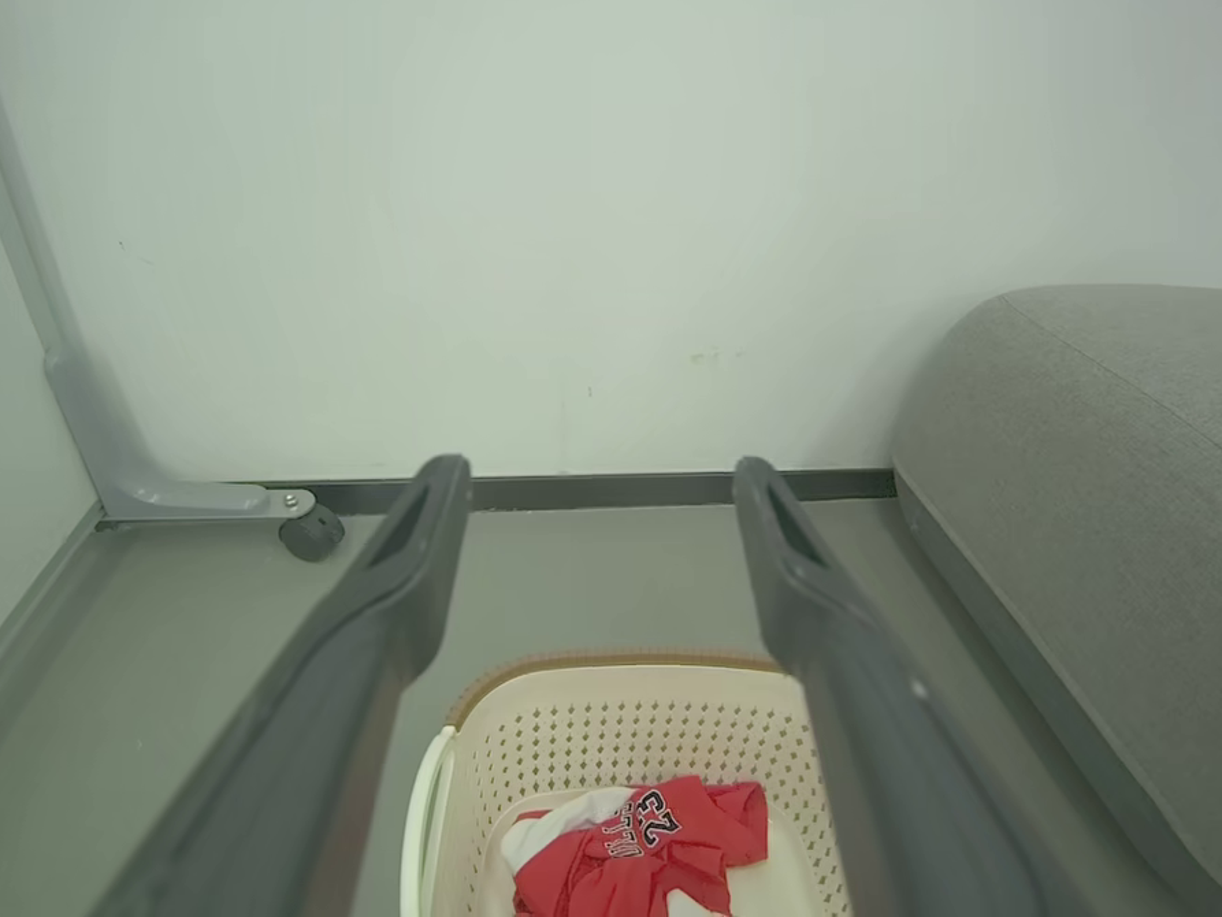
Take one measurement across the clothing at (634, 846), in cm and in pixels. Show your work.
True size ≈ 19.1 cm
Edges: (501, 846), (767, 846)
Apparent size = 767 - 501 = 266 px
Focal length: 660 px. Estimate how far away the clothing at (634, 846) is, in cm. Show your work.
Depth = focal length · true size / apparent size = 660 · 19.1 / 266 = 47.4 cm
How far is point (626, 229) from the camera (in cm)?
61.7
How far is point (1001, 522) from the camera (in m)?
0.575
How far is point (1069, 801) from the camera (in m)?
0.537
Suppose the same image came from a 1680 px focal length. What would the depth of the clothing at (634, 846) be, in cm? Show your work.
Depth = focal length · true size / apparent size = 1680 · 19.1 / 266 = 120.6 cm
